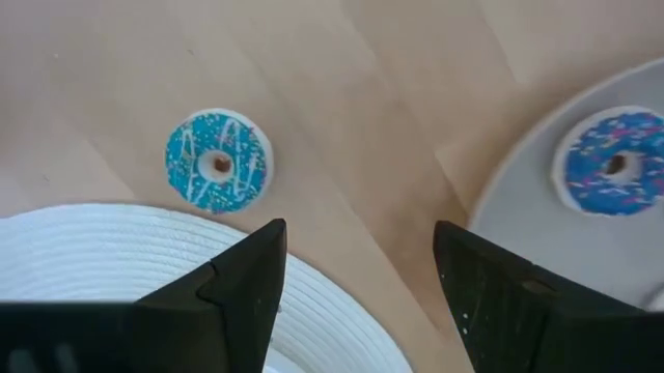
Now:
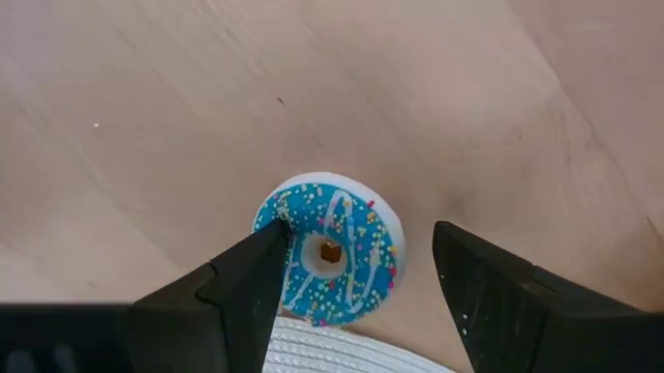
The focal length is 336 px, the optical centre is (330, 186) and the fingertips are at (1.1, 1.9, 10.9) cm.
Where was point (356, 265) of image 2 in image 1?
[240, 169]
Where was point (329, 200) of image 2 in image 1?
[224, 123]
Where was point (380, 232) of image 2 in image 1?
[256, 147]
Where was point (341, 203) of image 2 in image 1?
[232, 126]
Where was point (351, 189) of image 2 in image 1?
[238, 118]
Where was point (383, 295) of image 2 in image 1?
[258, 188]
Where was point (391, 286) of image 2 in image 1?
[263, 182]
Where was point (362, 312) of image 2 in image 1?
[245, 200]
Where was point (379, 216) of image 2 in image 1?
[256, 136]
